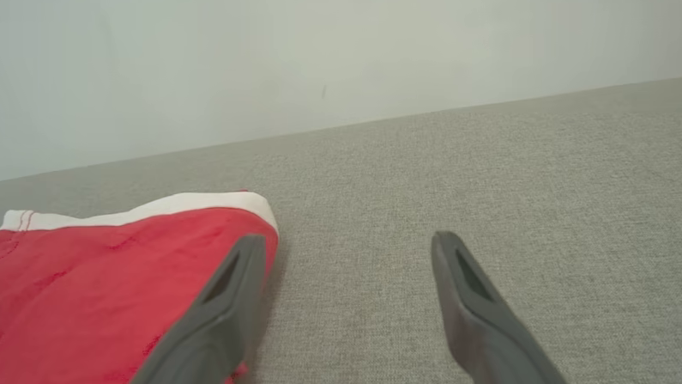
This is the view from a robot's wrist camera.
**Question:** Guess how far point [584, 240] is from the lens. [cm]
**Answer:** Close to 21.6 centimetres.

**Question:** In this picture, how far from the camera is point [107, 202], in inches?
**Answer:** The camera is 15.2 inches from point [107, 202].

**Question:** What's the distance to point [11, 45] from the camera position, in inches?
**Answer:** I'd say 25.0 inches.

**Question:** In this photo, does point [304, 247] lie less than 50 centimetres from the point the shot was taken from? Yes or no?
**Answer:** Yes

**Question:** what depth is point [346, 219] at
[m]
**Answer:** 0.278 metres, roughly.

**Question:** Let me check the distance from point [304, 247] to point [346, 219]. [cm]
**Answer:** That's roughly 3.5 centimetres.

